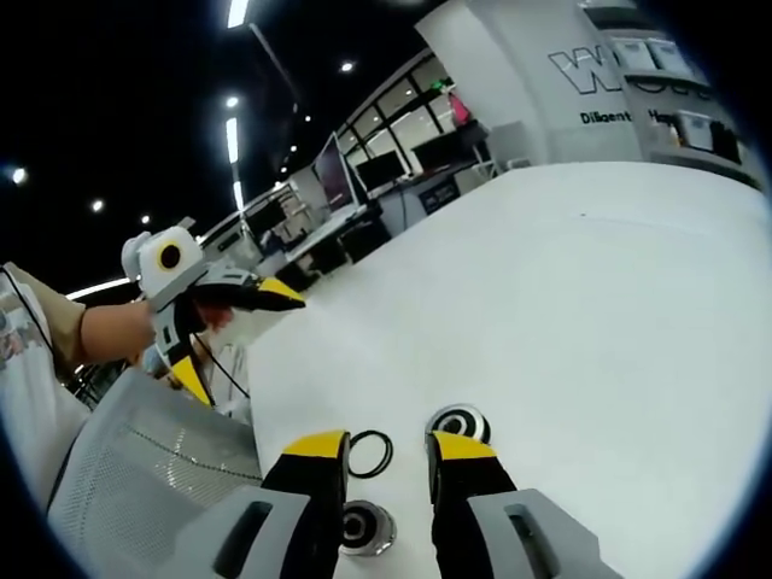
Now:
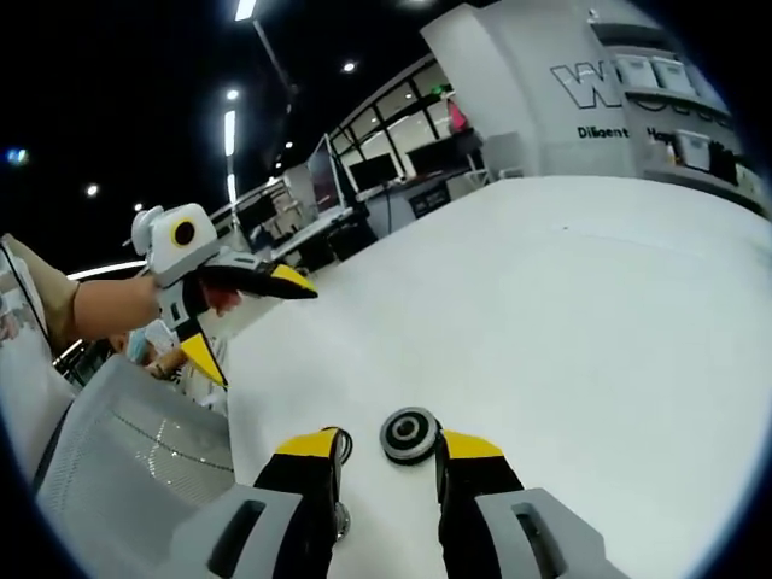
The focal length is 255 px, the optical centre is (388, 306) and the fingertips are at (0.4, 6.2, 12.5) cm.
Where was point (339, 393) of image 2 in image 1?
[355, 395]
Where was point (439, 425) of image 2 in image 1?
[485, 420]
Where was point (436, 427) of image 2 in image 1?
[483, 423]
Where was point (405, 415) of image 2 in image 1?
[451, 413]
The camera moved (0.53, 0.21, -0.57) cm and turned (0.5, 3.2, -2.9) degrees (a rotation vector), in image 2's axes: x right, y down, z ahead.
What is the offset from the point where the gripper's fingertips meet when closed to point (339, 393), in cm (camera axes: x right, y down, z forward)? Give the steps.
In image 1: (355, 395)
Lens distortion: small
Without the rotation = (355, 395) rotated by (-0.5, -3.2, 2.9) degrees = (336, 396)
Parallax in x = 336 - 339 = -3 px, too small to triangulate
Estimated depth ~ 24.7 cm
Right of the camera ~ -5.0 cm
Down from the camera ~ 8.9 cm
From the fingertips = (right, down, depth) - fingertips = (-5.0, 8.9, 24.7) - (0.4, 6.2, 12.5) = (-5.4, 2.7, 12.2) cm
Between the fingers? no
